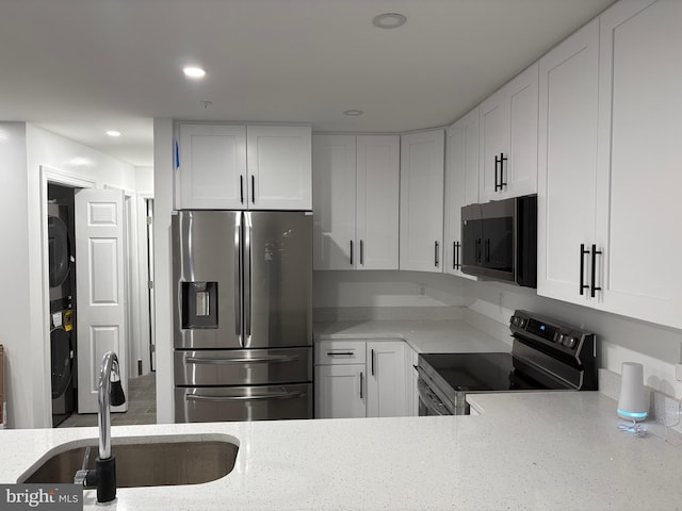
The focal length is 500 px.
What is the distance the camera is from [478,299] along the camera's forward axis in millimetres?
3891

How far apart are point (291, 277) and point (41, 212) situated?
1.94m

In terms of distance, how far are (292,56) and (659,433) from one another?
2.02 meters

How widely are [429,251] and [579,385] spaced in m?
1.69

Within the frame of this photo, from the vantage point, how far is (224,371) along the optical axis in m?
3.28

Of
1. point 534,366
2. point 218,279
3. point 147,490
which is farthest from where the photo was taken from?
point 218,279

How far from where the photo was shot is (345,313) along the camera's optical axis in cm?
420

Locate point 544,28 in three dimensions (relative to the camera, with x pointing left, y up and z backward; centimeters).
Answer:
(-77, 86, -190)

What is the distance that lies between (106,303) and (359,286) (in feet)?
7.56

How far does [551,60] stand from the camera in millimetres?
2084

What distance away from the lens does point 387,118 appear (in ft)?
11.0

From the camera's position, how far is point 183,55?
2176 millimetres

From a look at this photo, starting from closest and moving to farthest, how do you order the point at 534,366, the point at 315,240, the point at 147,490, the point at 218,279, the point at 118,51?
the point at 147,490, the point at 118,51, the point at 534,366, the point at 218,279, the point at 315,240

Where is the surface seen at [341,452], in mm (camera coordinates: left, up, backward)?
(-2, -603, -1532)

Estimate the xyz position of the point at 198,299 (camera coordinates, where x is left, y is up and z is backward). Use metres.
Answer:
(0.93, -0.29, -3.30)

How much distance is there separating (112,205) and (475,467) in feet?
13.3

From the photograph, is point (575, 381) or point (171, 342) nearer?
point (575, 381)

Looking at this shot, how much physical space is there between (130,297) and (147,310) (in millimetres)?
422

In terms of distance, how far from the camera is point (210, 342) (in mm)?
3279

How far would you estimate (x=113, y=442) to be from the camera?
65.8 inches

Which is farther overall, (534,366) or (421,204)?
(421,204)

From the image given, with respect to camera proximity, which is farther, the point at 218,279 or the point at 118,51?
the point at 218,279

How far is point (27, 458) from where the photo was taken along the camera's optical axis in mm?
1506
